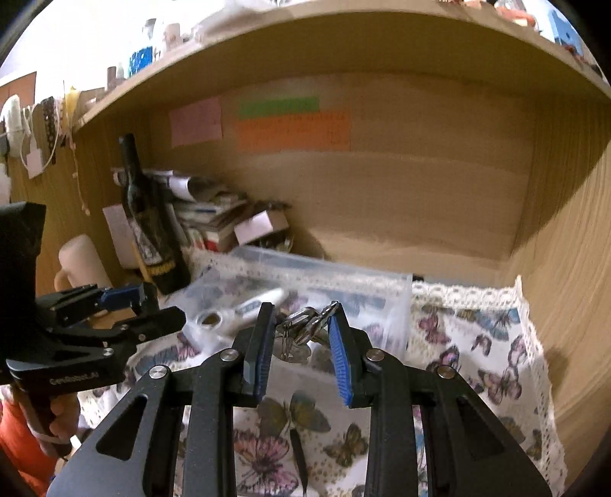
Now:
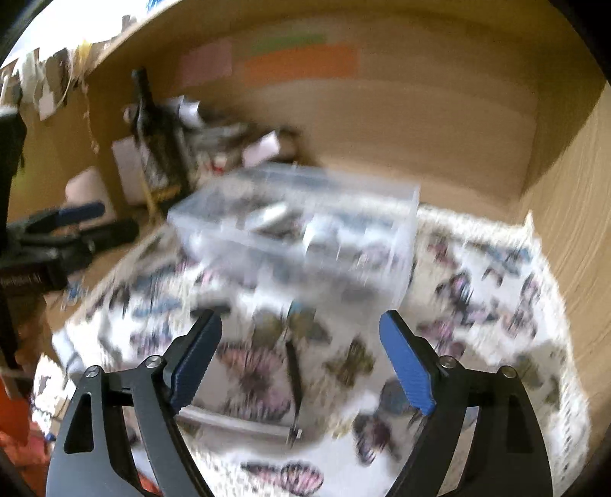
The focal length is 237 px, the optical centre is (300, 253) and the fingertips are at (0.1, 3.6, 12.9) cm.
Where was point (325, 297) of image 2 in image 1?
[323, 388]
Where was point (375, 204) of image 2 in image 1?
[368, 282]
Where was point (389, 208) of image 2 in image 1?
[382, 285]
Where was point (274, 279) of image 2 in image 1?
[276, 373]
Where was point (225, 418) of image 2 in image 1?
[242, 494]
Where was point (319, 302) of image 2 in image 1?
[318, 392]
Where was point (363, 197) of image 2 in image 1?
[356, 277]
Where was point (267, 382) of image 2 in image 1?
[276, 465]
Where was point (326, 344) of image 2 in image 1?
[326, 430]
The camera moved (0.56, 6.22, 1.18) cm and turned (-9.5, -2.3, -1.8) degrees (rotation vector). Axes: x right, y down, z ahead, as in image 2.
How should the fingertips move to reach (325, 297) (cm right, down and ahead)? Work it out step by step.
Match in image 1: (323, 388)
Lens distortion: too large to triangulate
Estimated depth ≈ 19.9 cm
Right of the camera = (x − centre x) × depth ÷ focal length = (325 − 300) × 19.9 ÷ 237 = 2.1 cm
Down from the camera = (y − centre y) × depth ÷ focal length = (297 − 253) × 19.9 ÷ 237 = 3.7 cm
From the fingertips = (right, down, depth) − fingertips = (2.1, 3.7, 19.9) − (0.1, 3.6, 12.9) = (2.0, 0.1, 7.0) cm
If I closed now, would that point be between the fingertips? no
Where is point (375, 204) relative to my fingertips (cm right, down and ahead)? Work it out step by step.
Match in image 1: (368, 282)
Lens distortion: too large to triangulate
Estimated depth ≈ 33.9 cm
Right of the camera ≈ 11.4 cm
Down from the camera ≈ -7.4 cm
From the fingertips = (right, down, depth) − fingertips = (11.4, -7.4, 33.9) − (0.1, 3.6, 12.9) = (11.3, -11.0, 21.0) cm
If I closed now, would that point be between the fingertips? no
